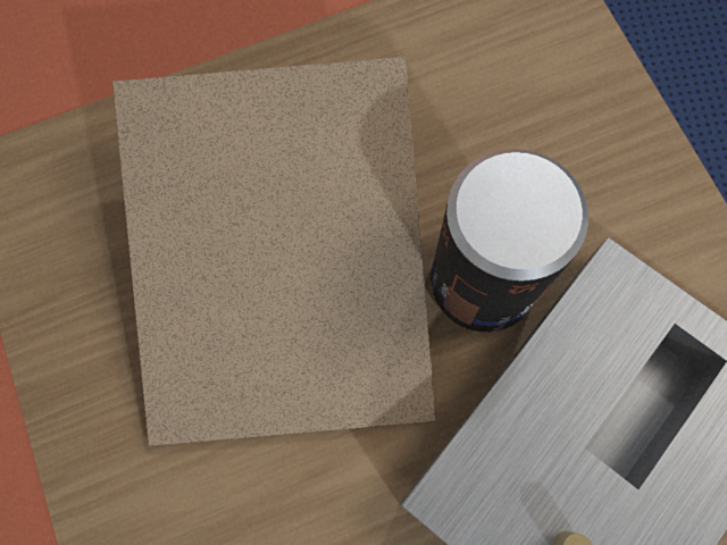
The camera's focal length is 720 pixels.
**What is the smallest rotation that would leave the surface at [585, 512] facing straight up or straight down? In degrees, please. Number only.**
0

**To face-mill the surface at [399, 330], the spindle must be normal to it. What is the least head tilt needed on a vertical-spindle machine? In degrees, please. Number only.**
19

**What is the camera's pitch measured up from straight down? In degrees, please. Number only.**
17

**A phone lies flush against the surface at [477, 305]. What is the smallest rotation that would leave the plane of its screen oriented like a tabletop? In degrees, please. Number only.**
90

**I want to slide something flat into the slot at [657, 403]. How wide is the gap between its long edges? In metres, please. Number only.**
0.03

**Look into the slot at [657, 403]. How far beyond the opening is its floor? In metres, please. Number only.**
0.04

